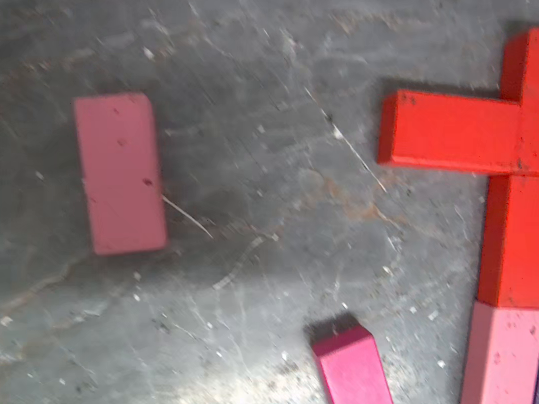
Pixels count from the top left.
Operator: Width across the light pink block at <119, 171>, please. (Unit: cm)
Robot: ~3.1 cm
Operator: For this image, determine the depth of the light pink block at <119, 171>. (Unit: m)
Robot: ~0.139 m
